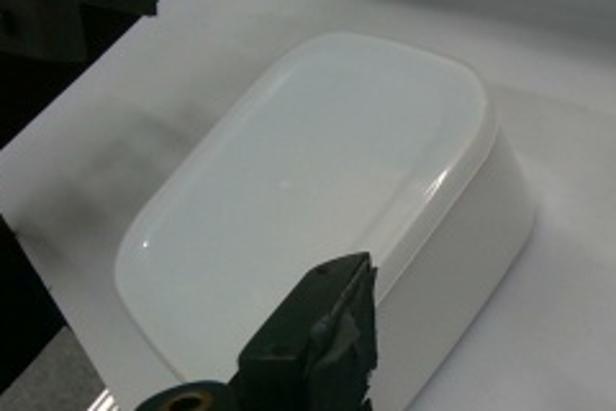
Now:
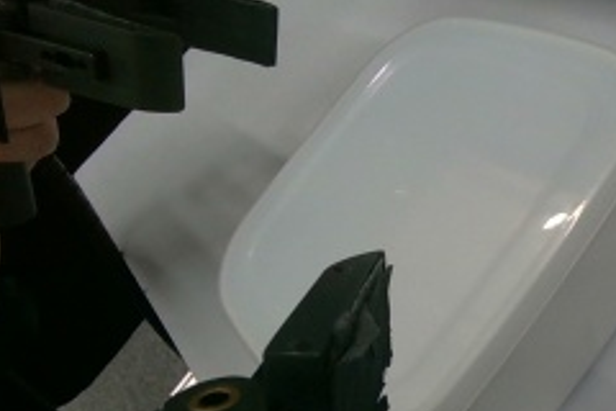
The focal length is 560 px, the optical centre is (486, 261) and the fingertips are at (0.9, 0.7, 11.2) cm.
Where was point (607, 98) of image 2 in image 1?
[459, 100]
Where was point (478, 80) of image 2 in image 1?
[358, 86]
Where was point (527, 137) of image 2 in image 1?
[393, 134]
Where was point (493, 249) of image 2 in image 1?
[357, 230]
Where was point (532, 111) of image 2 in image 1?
[399, 112]
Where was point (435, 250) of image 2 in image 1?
[310, 233]
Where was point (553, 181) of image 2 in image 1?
[411, 171]
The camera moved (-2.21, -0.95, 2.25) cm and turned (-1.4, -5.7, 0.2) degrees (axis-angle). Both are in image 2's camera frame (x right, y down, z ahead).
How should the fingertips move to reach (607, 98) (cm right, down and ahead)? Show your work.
In image 1: (459, 100)
Lens distortion: small
Corrected for the turn = (459, 100) rotated by (1.4, 5.7, -0.2) degrees = (514, 85)
Disparity in x = 514 - 607 = -93 px
Pixels from centre = 514 - 486 = 28 px
Depth = (focal length * move right - pixels from centre * move ahead) / disparity = (560 * (-2.21) - 28 * 2.25) / (-93) = (-1237.6 - 63) / (-93) = -1300.6 / (-93) = 14.0 cm
Right of the camera = (x - centre x) * depth / focal length = (607 - 486) * 14.0 / 560 = 3.0 cm
Down from the camera = (y - centre y) * depth / focal length = (98 - 261) * 14.0 / 560 = -4.1 cm
Offset = (right, down, depth) - fingertips = (3.0, -4.1, 14.0) - (0.9, 0.7, 11.2) = (2.1, -4.8, 2.8) cm
If I closed now, would that point be between the fingertips? no
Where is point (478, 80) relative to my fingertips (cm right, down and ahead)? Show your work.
In image 1: (358, 86)
Lens distortion: small
Corrected for the turn = (358, 86) rotated by (1.4, 5.7, -0.2) degrees = (414, 74)
Disparity in x = 414 - 478 = -64 px
Pixels from centre = 414 - 486 = -72 px
Depth = (focal length * move right - pixels from centre * move ahead) / disparity = (560 * (-2.21) - (-72) * 2.25) / (-64) = (-1237.6 - (-162)) / (-64) = -1075.6 / (-64) = 16.8 cm
Right of the camera = (x - centre x) * depth / focal length = (478 - 486) * 16.8 / 560 = -0.2 cm
Down from the camera = (y - centre y) * depth / focal length = (80 - 261) * 16.8 / 560 = -5.4 cm
Offset = (right, down, depth) - fingertips = (-0.2, -5.4, 16.8) - (0.9, 0.7, 11.2) = (-1.1, -6.1, 5.6) cm
If I closed now, would that point be between the fingertips? no
